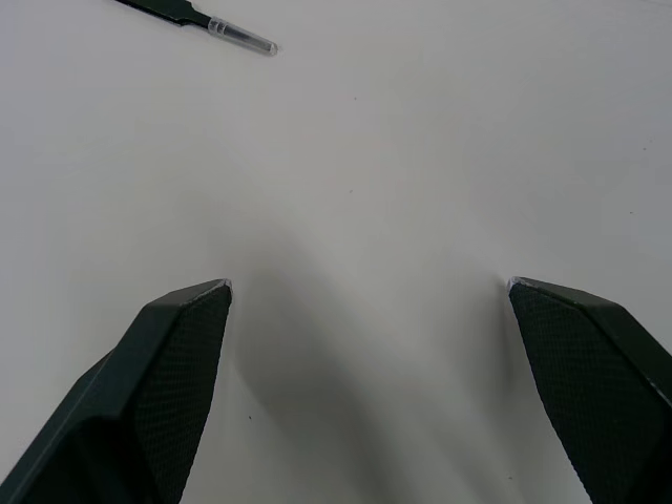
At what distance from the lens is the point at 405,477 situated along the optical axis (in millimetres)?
92

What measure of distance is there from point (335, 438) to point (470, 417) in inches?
1.24

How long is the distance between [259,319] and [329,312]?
1.8 cm

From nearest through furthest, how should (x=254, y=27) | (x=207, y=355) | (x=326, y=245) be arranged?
(x=207, y=355) → (x=326, y=245) → (x=254, y=27)

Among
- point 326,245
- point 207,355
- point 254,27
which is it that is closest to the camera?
point 207,355

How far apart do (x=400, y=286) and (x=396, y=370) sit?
20 millimetres

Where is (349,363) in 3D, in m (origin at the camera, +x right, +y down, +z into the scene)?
(0.003, 0.027, 0.100)

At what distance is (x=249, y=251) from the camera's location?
110 millimetres

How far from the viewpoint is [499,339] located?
0.324 feet

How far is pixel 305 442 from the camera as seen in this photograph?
9.5cm

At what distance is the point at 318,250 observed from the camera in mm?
109

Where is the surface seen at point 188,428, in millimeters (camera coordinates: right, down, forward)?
(-26, 32, 74)

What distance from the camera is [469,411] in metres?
0.094

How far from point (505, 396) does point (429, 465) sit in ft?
0.077

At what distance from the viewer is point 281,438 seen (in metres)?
0.096

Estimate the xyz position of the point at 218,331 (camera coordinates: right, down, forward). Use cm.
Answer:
(-2.5, 1.7, 8.8)

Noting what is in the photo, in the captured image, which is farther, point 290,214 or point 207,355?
point 290,214

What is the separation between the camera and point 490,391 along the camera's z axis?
9.5cm

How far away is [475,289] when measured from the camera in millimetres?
103

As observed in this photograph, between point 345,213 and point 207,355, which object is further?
point 345,213

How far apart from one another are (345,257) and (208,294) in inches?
1.47

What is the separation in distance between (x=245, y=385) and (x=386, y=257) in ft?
0.154

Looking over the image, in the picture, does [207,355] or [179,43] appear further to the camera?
[179,43]
